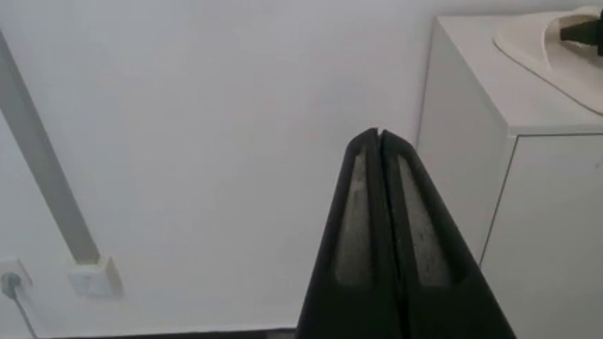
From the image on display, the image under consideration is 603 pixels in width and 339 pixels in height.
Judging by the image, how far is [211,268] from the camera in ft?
2.352

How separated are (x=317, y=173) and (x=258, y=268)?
0.202m

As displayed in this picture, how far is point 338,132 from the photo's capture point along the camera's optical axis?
0.582m

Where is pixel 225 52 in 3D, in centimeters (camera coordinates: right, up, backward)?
(-8.5, 13.3, -52.0)

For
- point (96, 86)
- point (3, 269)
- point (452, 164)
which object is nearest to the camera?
point (452, 164)

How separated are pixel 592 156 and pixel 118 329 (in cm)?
76.3

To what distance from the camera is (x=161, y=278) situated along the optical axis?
0.728m

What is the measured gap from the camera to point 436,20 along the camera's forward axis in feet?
1.575

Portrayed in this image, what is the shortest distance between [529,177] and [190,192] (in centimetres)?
44.3

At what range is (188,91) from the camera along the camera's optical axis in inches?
21.50

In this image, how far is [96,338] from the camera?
2.633ft

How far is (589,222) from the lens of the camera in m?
0.359

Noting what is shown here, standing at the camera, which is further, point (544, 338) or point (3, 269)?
point (3, 269)

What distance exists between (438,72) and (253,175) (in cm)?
27.8

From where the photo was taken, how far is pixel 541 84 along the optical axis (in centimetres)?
34.4

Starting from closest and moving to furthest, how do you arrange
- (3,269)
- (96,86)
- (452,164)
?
(452,164), (96,86), (3,269)

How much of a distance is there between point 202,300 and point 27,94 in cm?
40.0

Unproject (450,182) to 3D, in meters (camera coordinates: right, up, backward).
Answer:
(0.149, -0.013, -0.446)

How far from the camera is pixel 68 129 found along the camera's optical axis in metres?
0.575

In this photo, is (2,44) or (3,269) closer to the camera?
(2,44)

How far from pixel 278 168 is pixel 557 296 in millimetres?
360

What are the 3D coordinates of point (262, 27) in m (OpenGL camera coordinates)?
(-0.042, 0.157, -0.504)
